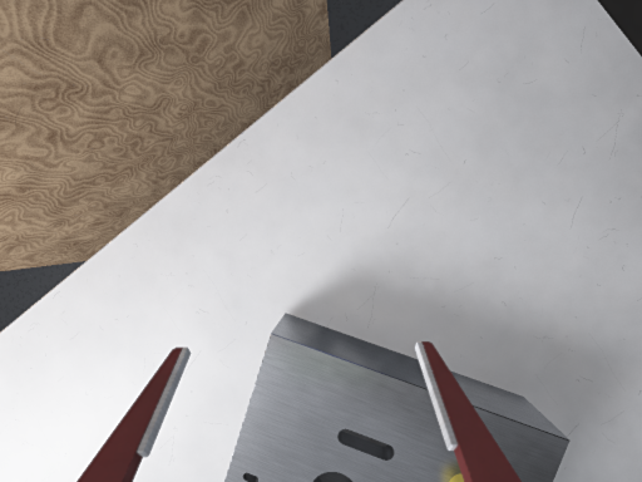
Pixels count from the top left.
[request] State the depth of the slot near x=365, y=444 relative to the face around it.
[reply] Approx. 1 cm.
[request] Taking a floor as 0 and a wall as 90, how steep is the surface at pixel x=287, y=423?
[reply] Approx. 0°.
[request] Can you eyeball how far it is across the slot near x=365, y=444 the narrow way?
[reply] Approx. 1 cm.
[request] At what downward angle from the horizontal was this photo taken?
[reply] Approx. 84°.
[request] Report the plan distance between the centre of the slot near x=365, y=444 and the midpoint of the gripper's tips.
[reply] Approx. 8 cm.
